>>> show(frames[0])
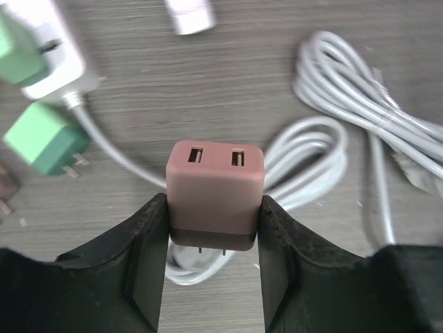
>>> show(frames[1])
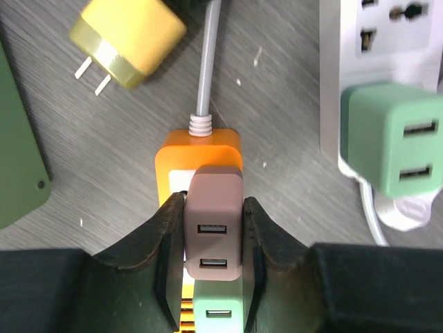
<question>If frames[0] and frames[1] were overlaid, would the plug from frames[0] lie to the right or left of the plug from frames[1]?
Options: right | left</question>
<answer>left</answer>
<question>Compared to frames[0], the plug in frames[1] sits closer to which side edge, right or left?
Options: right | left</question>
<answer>right</answer>
